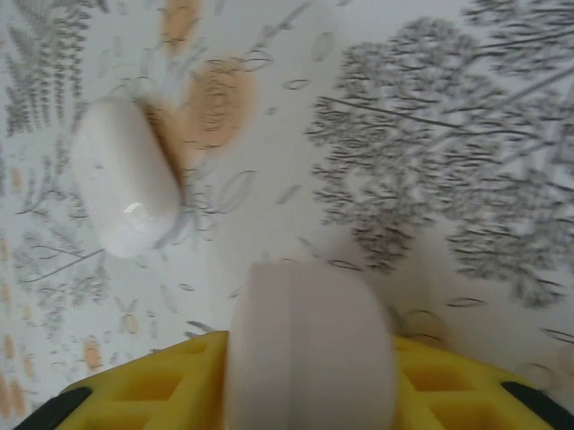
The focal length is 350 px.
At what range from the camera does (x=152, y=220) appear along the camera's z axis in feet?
0.401

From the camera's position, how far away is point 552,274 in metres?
0.070

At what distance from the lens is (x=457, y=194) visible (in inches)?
3.11

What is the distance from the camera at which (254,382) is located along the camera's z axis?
0.062 meters

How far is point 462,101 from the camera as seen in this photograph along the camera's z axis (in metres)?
0.077

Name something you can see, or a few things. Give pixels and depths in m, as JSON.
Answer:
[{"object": "white oval pebble", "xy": [126, 177], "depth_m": 0.121}]

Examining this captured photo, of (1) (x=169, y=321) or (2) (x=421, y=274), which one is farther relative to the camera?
(1) (x=169, y=321)

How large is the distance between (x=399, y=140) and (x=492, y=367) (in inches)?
2.09

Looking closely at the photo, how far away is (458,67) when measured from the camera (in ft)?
0.252

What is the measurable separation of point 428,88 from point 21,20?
24.6cm

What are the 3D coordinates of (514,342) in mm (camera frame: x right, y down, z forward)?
(48, 28, 75)

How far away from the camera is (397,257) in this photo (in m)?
0.088

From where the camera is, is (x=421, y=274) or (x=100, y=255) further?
(x=100, y=255)

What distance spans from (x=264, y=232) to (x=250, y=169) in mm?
21

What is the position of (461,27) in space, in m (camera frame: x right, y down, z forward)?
(0.038, -0.041, 0.076)

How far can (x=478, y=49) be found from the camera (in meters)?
0.074

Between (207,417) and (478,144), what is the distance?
0.080m
